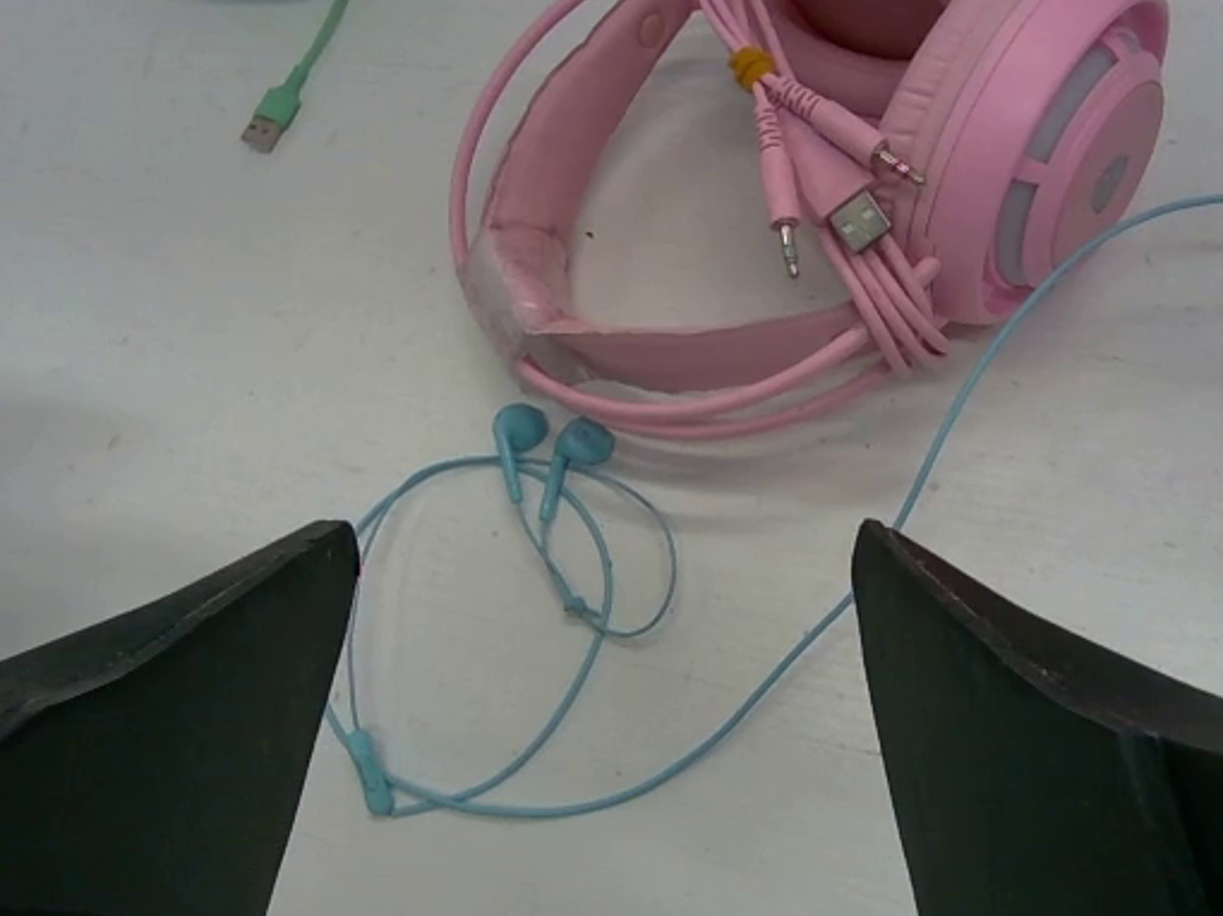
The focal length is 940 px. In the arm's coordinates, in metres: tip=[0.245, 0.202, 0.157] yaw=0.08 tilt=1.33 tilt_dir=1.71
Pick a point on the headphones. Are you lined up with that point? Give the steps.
Headphones: at (946, 58)
Spot straight below the gripper: (729, 704)
Gap right in the picture ≈ 0.071 m
Gap up in the picture ≈ 0.135 m
Picture right, in the arm's axes = (cos(yaw), sin(yaw)) = (cos(0.08), sin(0.08)) = (0.997, 0.080)
Picture up, in the arm's axes = (-sin(yaw), cos(yaw)) = (-0.080, 0.997)
Move = gap right · picture right + gap up · picture up = 0.071 · (0.997, 0.080) + 0.135 · (-0.080, 0.997) = (0.060, 0.140) m
New position = tip + move = (0.245, 0.202) + (0.060, 0.140) = (0.305, 0.342) m
Length of the move = √(0.060² + 0.140²) = 0.152 m
Lined up (within 0.02 m)? 0.152 ≥ 0.02, so no
